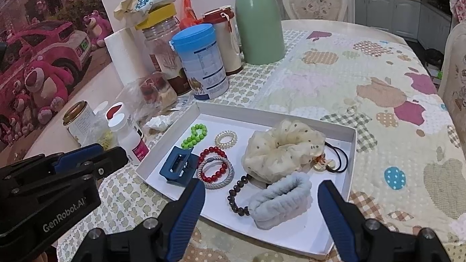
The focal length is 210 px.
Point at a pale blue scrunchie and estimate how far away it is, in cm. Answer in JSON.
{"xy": [269, 207], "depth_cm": 23.0}
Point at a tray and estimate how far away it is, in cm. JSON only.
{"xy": [305, 234], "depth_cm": 23.5}
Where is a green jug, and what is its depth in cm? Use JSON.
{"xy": [256, 7], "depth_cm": 48.1}
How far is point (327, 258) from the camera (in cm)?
20.7
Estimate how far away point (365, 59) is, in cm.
53.0
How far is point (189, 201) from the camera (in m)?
0.097
